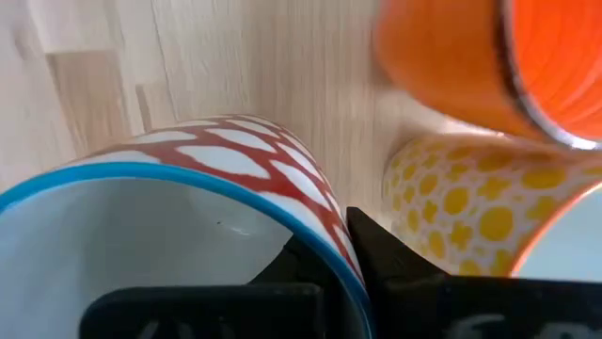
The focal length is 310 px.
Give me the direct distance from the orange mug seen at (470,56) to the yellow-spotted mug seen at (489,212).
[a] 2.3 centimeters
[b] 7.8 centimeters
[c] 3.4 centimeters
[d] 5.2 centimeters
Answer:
d
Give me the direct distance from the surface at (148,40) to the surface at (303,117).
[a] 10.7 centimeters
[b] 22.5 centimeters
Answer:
a
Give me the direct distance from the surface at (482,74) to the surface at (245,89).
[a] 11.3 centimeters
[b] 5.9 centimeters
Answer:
a
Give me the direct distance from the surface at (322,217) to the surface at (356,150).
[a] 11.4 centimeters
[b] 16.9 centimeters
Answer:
a
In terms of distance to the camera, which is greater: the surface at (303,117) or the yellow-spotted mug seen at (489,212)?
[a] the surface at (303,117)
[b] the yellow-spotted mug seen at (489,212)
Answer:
a
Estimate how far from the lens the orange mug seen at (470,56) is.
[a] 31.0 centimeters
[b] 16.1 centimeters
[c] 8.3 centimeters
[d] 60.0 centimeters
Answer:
c
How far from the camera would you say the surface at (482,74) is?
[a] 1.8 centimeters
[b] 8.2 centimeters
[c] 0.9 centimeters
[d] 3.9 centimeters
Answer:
b
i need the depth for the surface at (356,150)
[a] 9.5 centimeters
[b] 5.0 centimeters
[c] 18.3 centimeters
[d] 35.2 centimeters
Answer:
c
